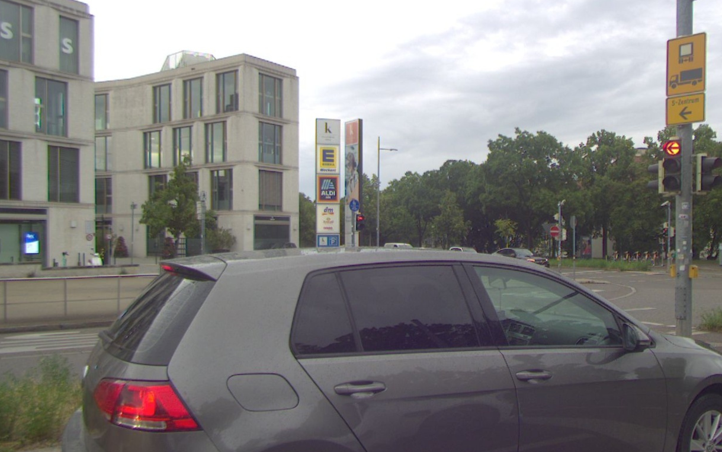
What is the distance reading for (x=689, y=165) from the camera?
5179cm

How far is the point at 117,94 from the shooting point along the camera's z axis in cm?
5780

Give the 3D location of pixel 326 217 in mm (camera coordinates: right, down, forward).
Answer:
(-2306, -561, 39633)

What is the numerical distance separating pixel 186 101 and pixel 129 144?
8.30 m

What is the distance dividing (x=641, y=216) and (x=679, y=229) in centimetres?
405

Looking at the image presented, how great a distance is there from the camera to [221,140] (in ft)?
167

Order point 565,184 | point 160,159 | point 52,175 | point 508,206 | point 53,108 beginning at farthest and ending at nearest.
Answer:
1. point 508,206
2. point 565,184
3. point 160,159
4. point 53,108
5. point 52,175

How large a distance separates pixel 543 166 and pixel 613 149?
1788cm

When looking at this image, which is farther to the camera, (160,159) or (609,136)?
(609,136)

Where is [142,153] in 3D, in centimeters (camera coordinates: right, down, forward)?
(-2053, -651, 5672)

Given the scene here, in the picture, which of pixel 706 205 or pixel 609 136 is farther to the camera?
pixel 609 136

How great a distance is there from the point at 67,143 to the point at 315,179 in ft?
52.2

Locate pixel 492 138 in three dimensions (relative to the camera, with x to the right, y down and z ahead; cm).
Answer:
(1448, -920, 6335)

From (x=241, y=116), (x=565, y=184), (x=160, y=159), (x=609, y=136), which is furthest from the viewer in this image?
(x=609, y=136)

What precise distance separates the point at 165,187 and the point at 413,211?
5568 centimetres

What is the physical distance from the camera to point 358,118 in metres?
39.6

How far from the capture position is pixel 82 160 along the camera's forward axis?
128ft

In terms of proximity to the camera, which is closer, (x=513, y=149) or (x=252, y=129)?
(x=252, y=129)

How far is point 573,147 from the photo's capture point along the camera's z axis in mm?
60286

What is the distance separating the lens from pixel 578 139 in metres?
72.3

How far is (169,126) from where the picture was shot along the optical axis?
5418cm

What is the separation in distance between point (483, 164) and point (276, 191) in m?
23.2

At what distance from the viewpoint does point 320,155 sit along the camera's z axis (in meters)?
39.6
